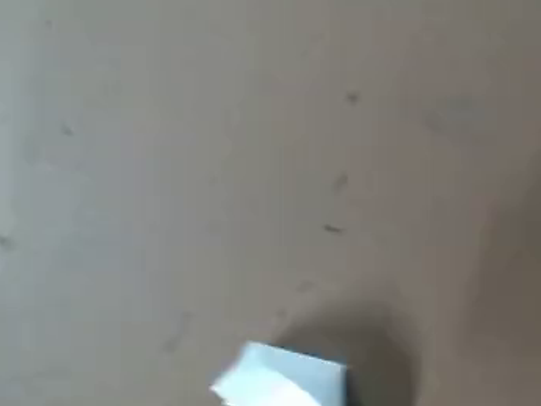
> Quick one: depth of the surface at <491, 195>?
Maybe 24.6cm.
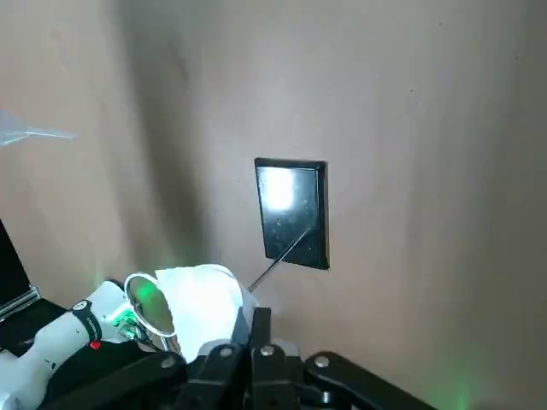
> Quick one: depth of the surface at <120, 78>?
Maybe 68.9cm.
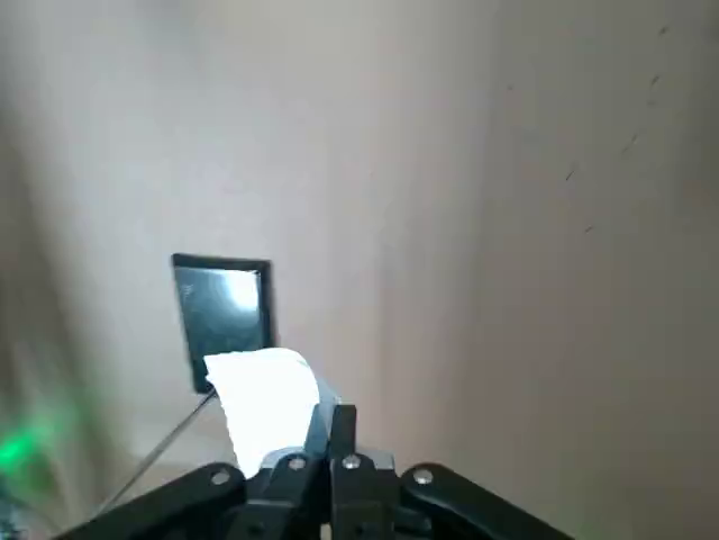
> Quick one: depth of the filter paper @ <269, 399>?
Maybe 17.1cm.
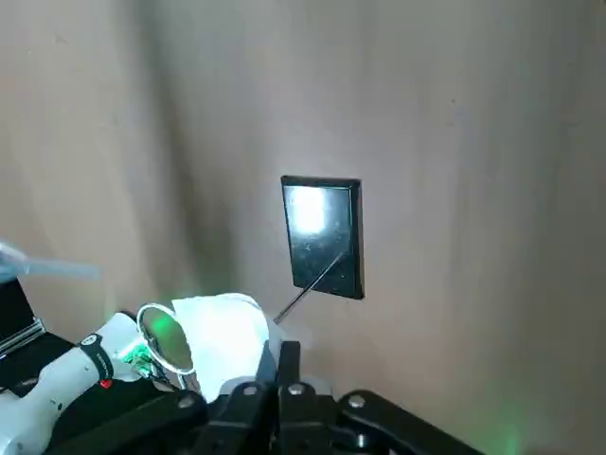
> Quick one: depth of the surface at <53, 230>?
Maybe 107.4cm.
